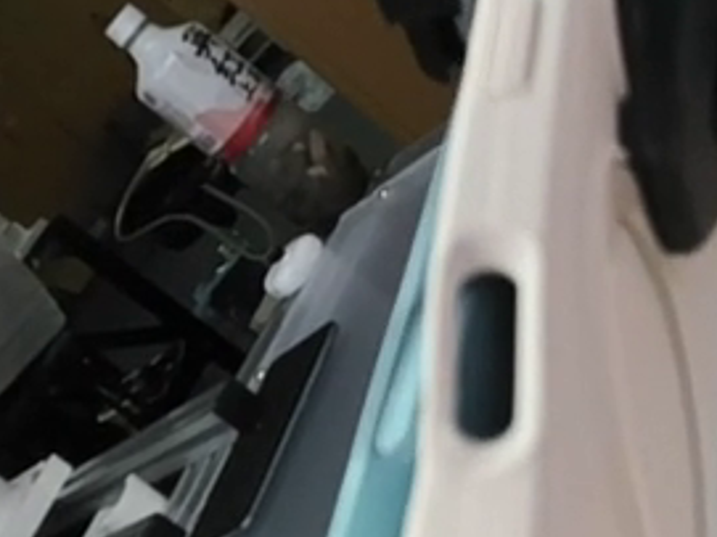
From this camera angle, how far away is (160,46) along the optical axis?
3.340 ft

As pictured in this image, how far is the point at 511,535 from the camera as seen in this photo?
3.57 inches

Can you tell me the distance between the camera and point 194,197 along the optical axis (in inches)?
140.25

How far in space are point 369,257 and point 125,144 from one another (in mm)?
4362

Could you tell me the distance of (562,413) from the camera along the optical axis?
0.099 m

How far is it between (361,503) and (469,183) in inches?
1.28

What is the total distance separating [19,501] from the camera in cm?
109.9

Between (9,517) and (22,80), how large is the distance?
14.088 feet

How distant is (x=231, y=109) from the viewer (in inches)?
40.45

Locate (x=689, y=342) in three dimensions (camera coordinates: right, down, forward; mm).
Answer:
(38, 9, 154)

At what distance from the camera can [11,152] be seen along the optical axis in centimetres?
489.1

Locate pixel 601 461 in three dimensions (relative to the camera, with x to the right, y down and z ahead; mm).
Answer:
(19, 15, 106)

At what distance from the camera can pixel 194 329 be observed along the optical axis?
11.963 ft

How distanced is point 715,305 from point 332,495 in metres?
0.535

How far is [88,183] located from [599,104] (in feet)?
16.363

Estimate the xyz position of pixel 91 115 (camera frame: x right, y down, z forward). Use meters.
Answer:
(-1.032, -0.593, 5.170)

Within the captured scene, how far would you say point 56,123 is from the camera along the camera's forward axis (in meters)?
5.062
